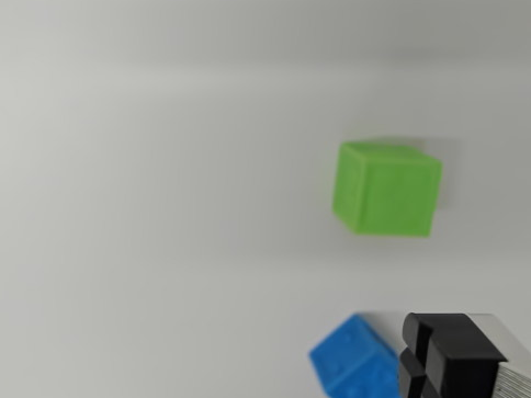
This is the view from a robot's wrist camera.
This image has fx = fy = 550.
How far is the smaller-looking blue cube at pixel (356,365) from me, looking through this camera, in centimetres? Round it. 42
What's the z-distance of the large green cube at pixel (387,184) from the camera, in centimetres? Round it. 39
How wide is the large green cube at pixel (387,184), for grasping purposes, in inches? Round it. 3
